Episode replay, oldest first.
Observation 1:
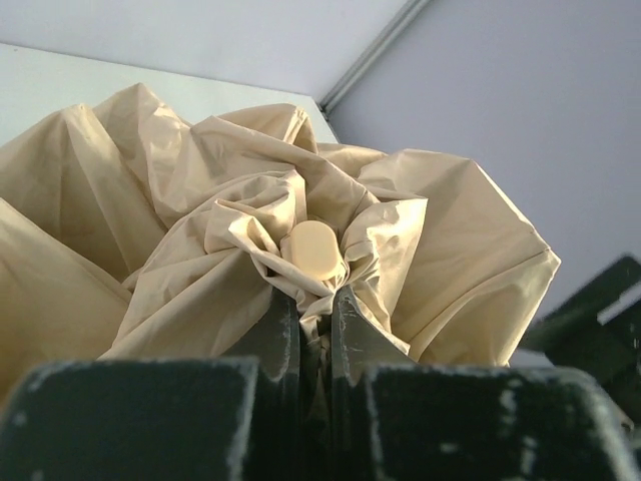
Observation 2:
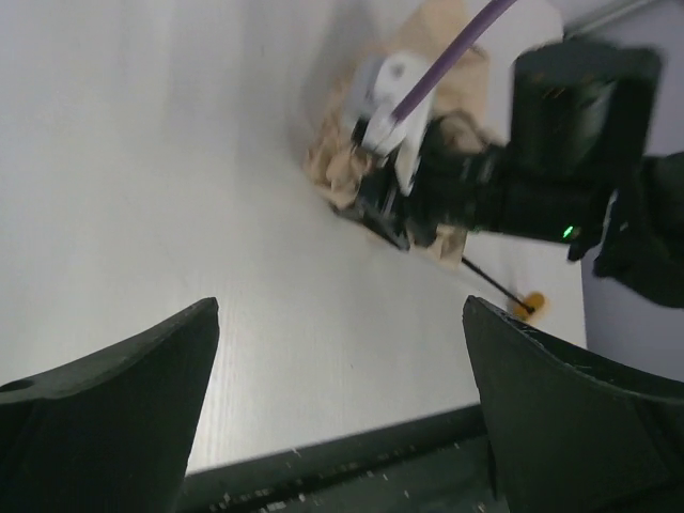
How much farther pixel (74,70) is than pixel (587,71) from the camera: 5.6 centimetres.
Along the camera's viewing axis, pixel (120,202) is 27.6 centimetres out.
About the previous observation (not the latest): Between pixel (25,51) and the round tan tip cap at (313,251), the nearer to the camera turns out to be the round tan tip cap at (313,251).
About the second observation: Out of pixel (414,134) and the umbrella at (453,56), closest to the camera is the umbrella at (453,56).
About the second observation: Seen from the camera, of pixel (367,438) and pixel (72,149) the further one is pixel (367,438).
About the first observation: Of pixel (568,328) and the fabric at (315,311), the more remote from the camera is pixel (568,328).
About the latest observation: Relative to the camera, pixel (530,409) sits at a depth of 9.6 centimetres.
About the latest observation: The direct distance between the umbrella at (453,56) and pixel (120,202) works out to 22.4 centimetres.
